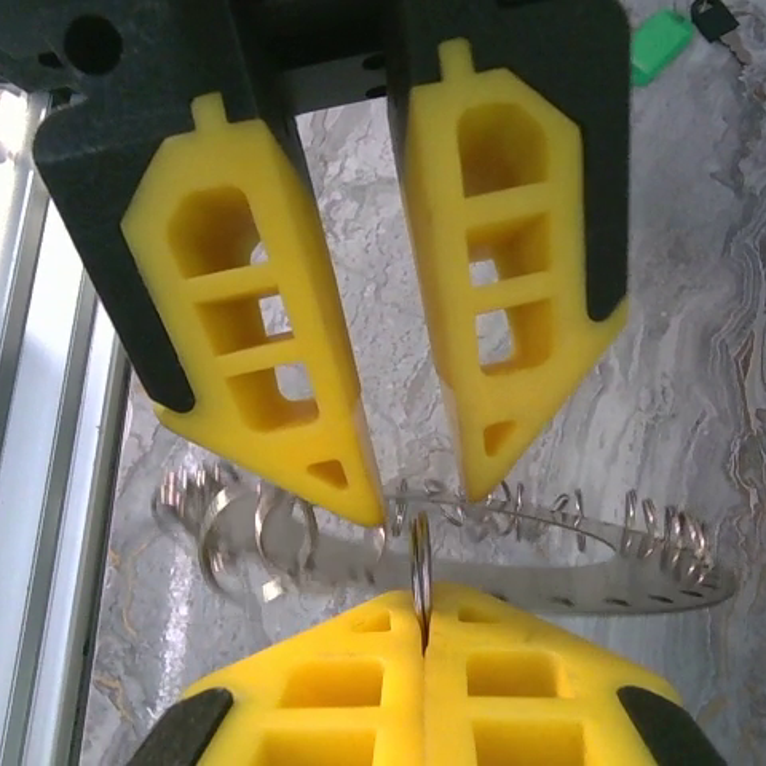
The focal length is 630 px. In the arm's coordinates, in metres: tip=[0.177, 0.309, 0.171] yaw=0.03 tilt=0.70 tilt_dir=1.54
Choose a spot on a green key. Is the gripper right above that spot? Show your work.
Green key: pixel (663, 48)
Where the gripper would land: (402, 574)
Error right in the image ~ 0.126 m
Error up in the image ~ 0.238 m
Image right, in the arm's axes = (cos(yaw), sin(yaw)) = (cos(0.03), sin(0.03)) = (1.000, 0.030)
Image up, in the arm's axes = (-sin(yaw), cos(yaw)) = (-0.030, 1.000)
Move = error right * image right + error up * image up = 0.126 * (1.000, 0.030) + 0.238 * (-0.030, 1.000) = (0.119, 0.242) m
Target = tip + move = (0.177, 0.309) + (0.119, 0.242) = (0.296, 0.551) m
Distance to move = sqrt(0.119**2 + 0.242**2) = 0.270 m
Lined up (within 0.02 m)? 0.270 >= 0.02, so no
